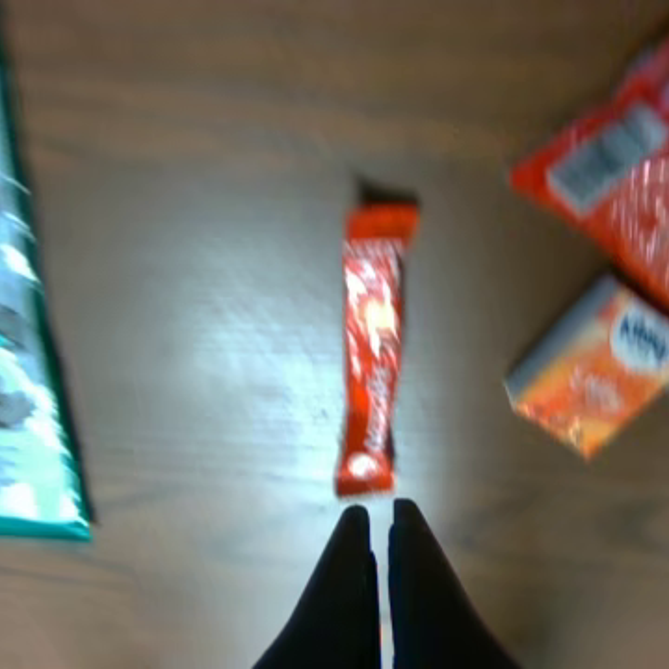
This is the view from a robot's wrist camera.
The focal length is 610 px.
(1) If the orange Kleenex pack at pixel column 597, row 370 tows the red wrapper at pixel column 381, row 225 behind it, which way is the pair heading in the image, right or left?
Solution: Right
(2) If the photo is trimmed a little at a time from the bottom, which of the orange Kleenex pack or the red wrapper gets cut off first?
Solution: The orange Kleenex pack
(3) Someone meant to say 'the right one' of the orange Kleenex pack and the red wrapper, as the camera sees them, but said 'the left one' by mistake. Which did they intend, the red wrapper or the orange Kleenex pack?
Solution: The orange Kleenex pack
